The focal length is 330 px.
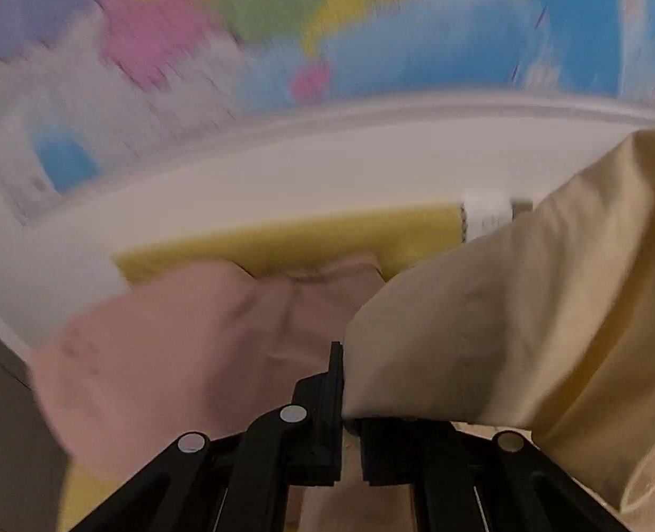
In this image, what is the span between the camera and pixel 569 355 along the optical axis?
0.061 metres

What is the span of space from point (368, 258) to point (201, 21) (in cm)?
22.0

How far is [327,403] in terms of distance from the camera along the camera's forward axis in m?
0.087

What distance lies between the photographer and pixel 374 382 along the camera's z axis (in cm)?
8.3

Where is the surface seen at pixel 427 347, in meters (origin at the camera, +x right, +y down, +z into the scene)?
(0.025, 0.021, 0.078)

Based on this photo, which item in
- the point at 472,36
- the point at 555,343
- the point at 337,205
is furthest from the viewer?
the point at 337,205

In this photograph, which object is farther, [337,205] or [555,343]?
[337,205]

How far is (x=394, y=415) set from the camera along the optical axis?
3.01 inches

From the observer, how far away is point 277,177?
0.235 meters

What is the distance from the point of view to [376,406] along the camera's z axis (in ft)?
0.259

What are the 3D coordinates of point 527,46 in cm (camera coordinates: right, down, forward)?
(12.6, -14.2, 14.3)

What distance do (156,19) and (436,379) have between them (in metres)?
0.261

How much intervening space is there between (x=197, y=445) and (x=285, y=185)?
0.202 meters

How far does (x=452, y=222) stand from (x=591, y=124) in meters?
0.146

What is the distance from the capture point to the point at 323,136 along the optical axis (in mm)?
210

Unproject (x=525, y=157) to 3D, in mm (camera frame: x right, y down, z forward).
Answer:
(147, -82, 200)

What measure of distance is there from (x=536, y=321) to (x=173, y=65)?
0.828 ft

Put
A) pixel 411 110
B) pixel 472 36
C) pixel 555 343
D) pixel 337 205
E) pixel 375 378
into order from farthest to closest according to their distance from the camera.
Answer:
pixel 337 205 > pixel 411 110 > pixel 472 36 > pixel 375 378 > pixel 555 343

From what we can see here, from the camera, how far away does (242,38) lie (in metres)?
0.165

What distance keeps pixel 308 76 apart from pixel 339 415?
0.190m

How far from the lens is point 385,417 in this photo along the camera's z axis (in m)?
0.079

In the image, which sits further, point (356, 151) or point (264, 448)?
point (356, 151)

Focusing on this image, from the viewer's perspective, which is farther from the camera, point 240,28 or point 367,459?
point 240,28
